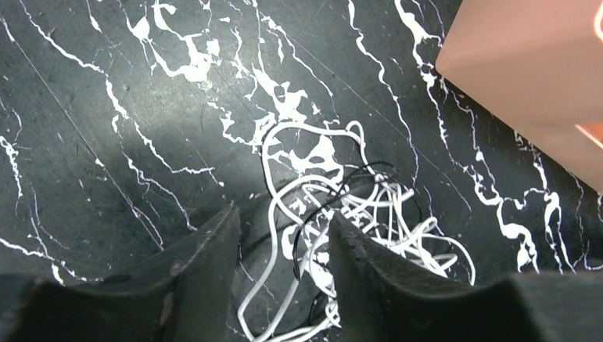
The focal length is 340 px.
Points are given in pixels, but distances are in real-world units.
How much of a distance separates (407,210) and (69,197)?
0.194 meters

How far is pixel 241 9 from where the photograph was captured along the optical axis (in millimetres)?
174

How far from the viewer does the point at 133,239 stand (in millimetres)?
164

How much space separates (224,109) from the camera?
0.175 m

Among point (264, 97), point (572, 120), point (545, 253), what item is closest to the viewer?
point (264, 97)

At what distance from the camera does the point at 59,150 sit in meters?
0.149

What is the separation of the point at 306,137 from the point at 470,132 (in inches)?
4.85

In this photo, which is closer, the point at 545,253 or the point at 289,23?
the point at 289,23

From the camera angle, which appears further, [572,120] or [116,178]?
[572,120]

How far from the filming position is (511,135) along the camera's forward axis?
25.5 centimetres

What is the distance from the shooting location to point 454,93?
231 millimetres

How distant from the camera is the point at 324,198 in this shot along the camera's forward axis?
20.2 centimetres

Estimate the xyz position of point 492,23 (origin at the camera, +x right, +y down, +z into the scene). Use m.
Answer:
(0.106, -0.082, 0.193)

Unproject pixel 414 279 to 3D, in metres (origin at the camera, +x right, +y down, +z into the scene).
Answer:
(0.025, 0.025, 0.077)

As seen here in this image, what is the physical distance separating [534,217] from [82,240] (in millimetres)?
313

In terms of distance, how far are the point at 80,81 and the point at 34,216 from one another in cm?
6.6

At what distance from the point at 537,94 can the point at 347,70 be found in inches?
4.34

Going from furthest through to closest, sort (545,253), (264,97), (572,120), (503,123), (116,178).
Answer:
1. (545,253)
2. (503,123)
3. (572,120)
4. (264,97)
5. (116,178)

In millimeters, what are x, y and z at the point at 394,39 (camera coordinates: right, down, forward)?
(57, -80, 210)

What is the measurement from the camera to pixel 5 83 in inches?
5.48

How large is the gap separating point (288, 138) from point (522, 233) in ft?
0.684

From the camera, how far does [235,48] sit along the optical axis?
175 mm

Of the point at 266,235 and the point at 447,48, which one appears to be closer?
the point at 266,235
